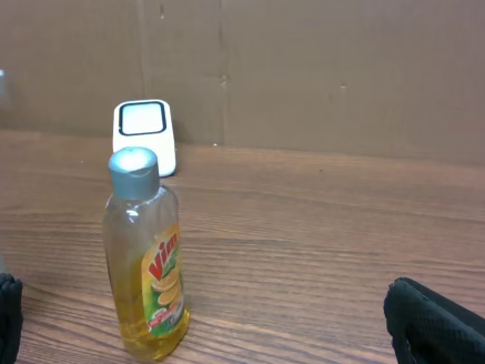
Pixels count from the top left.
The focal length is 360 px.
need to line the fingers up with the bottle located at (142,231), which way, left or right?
left
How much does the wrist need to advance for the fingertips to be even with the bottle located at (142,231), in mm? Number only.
121
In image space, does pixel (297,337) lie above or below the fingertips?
below
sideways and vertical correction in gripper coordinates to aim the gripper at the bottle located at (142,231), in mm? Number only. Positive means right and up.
[-47, -66]
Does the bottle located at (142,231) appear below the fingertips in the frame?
no
